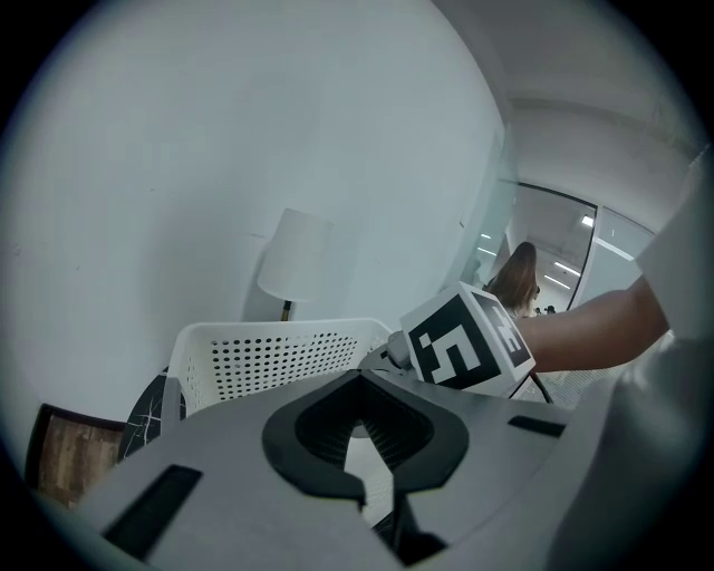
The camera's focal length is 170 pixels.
* **the spot at (228, 205) depth (from camera) (centimetres):** 33.7
* **the spot at (476, 380) depth (from camera) (centimetres):** 7.1
* **the spot at (376, 399) depth (from camera) (centimetres):** 8.7
* **the spot at (279, 211) depth (from camera) (centimetres):** 41.5
* **the spot at (251, 186) depth (from camera) (centimetres):** 35.1
* **the spot at (378, 389) depth (from camera) (centimetres):** 8.6
* **camera depth of the spot at (450, 187) (centimetres):** 74.1
